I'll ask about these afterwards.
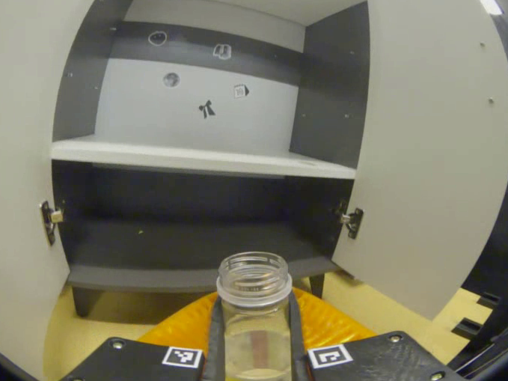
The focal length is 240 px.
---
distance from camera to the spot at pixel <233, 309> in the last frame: 109 mm.
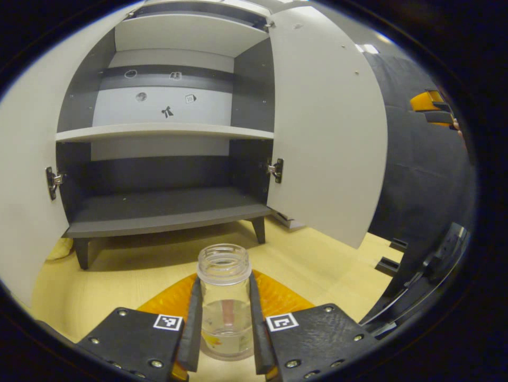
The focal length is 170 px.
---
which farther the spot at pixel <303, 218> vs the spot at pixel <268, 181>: The spot at pixel <268, 181>.
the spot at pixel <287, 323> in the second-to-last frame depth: 103 mm.
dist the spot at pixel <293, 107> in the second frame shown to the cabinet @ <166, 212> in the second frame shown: 375 mm.
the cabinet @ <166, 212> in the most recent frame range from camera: 323 mm.
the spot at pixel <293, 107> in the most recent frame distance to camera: 319 mm.
